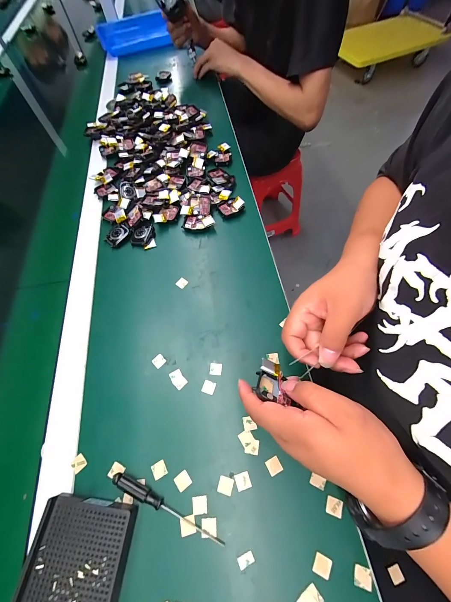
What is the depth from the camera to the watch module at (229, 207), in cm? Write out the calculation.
Opposite edges: (220, 213), (244, 201)
Actual size across the line of sight ≈ 4.9 cm
Apparent size = √((244 − 220)² + (213 − 201)²) = 27 px
Focal length ≈ 250 px
Depth = focal length × actual size / apparent size = 250 × 4.9 / 27 = 45.4 cm
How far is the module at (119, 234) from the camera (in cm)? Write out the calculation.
Opposite edges: (126, 225), (109, 245)
Actual size across the line of sight ≈ 4.6 cm
Apparent size = √((126 − 109)² + (245 − 225)²) = 26 px
Depth = focal length × actual size / apparent size = 250 × 4.6 / 26 = 44.2 cm
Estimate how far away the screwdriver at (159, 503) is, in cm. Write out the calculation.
Opposite edges: (113, 475), (225, 545)
Actual size across the line of sight ≈ 14.0 cm
Apparent size = √((225 − 113)² + (545 − 475)²) = 132 px
Depth = focal length × actual size / apparent size = 250 × 14.0 / 132 = 26.5 cm
